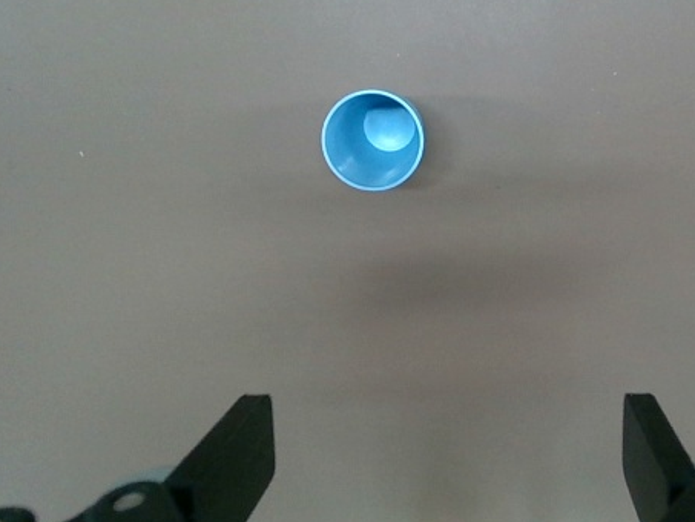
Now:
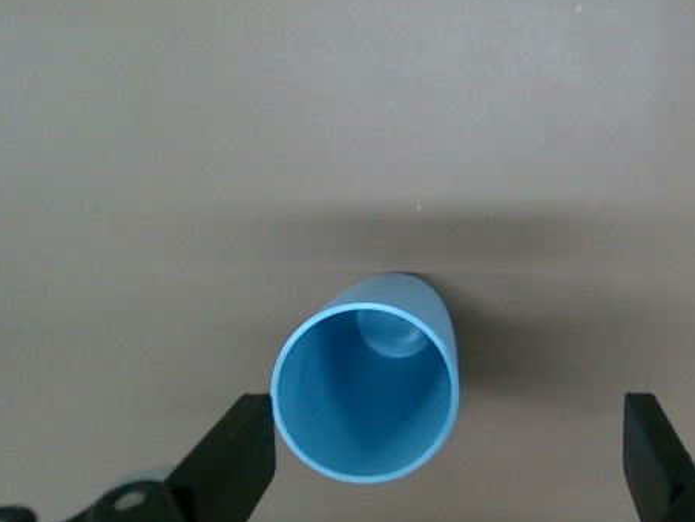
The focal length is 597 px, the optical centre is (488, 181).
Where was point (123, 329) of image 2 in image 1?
[216, 143]
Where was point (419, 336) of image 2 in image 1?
[404, 141]
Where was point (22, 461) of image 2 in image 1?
[160, 231]
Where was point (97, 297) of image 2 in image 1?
[198, 123]
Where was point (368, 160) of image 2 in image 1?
[365, 25]
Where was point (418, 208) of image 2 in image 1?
[398, 55]
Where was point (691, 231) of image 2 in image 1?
[573, 63]
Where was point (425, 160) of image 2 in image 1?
[401, 24]
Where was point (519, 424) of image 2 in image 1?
[471, 195]
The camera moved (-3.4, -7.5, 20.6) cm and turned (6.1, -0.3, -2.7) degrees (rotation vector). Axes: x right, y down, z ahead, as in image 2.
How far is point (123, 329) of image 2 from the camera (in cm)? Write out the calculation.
Match in image 1: (216, 143)
Lens distortion: small
Corrected for the turn = (216, 143) rotated by (-6.1, 0.3, 2.7) degrees = (221, 194)
Disparity in y = 194 - 329 = -135 px
Pixels from centre = 194 - 181 = 13 px
Depth = (focal length × move down - pixels from centre × move ahead) / disparity = (597 × (-7.5) - 13 × 20.6) / (-135) = (-4477.5 - 267.8) / (-135) = -4745.3 / (-135) = 35.2 cm
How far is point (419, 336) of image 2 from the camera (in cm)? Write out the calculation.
Match in image 1: (404, 141)
Lens distortion: small
Corrected for the turn = (404, 141) rotated by (-6.1, 0.3, 2.7) degrees = (408, 201)
Disparity in y = 201 - 336 = -135 px
Pixels from centre = 201 - 181 = 20 px
Depth = (focal length × move down - pixels from centre × move ahead) / disparity = (597 × (-7.5) - 20 × 20.6) / (-135) = (-4477.5 - 412) / (-135) = -4889.5 / (-135) = 36.2 cm
